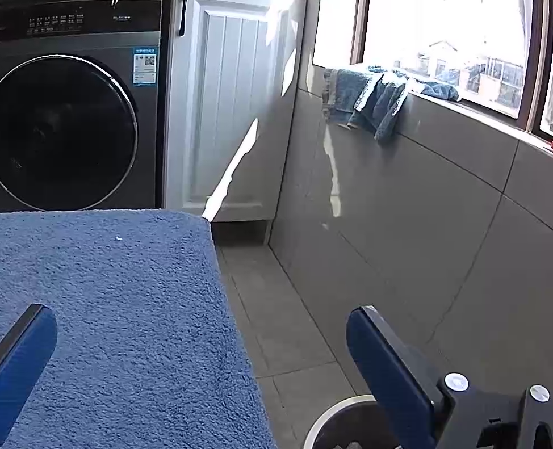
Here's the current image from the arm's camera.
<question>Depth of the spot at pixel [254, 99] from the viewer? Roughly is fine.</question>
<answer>102 centimeters</answer>
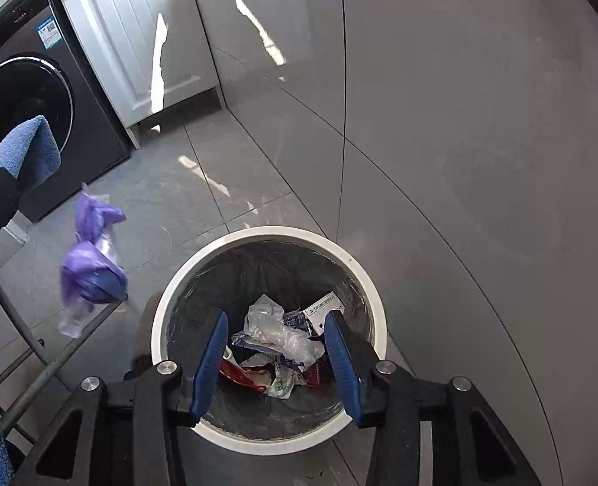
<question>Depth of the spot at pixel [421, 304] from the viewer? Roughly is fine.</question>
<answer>34 centimeters</answer>
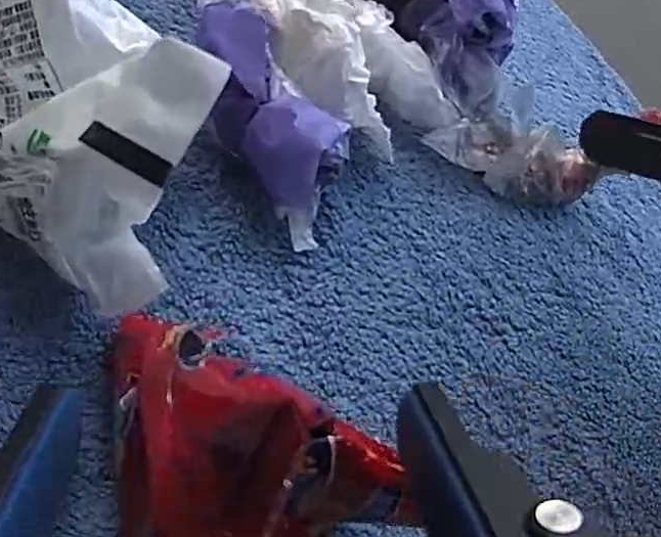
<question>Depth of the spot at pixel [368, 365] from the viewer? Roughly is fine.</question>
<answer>17 centimeters</answer>
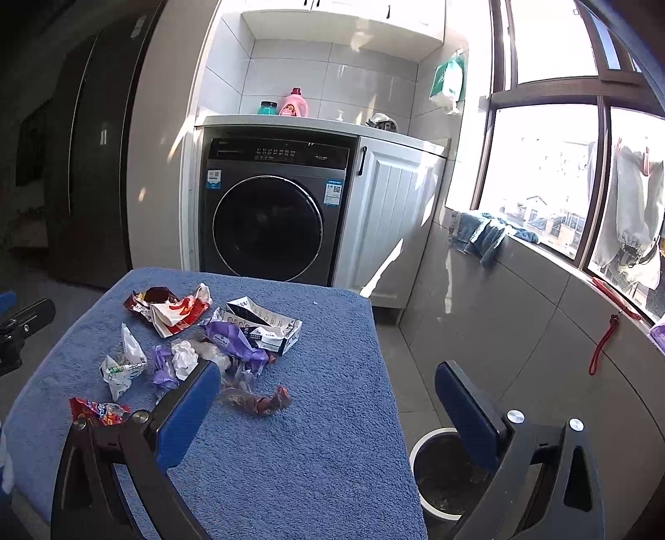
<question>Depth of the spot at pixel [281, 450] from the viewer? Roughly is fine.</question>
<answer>24 centimeters</answer>
